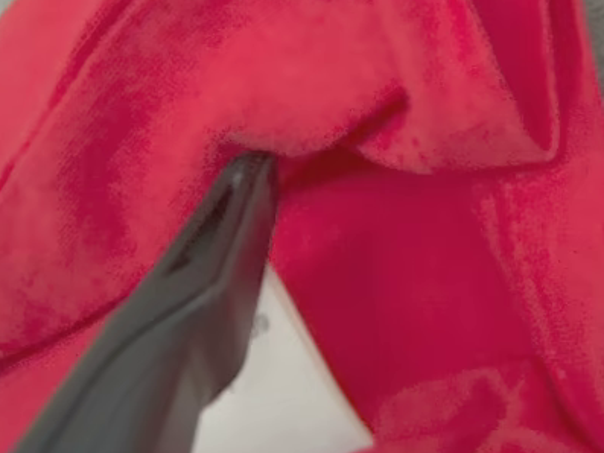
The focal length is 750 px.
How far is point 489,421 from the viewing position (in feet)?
0.311

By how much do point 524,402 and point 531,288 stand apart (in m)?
0.014

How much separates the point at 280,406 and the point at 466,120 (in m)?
0.048

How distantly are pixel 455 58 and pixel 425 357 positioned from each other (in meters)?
0.042

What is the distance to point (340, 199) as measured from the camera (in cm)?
10.9

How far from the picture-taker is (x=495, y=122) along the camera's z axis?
0.079 meters

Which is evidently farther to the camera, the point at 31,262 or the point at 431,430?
the point at 31,262

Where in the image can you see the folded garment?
(276, 25)

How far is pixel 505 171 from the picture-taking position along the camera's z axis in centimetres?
8.8

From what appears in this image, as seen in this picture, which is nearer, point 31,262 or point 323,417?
point 323,417

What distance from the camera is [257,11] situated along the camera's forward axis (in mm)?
95

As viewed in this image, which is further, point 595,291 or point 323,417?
point 323,417

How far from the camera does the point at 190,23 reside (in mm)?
100

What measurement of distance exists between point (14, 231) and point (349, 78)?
0.071 metres

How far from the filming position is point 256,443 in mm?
110

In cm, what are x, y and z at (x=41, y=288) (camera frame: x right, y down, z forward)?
(-4.5, 1.0, 14.1)

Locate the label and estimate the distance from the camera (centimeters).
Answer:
[276,418], 10.6 centimeters

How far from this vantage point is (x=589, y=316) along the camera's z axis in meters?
0.082

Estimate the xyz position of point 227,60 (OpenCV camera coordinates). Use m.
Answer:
(-0.010, -0.022, 0.100)
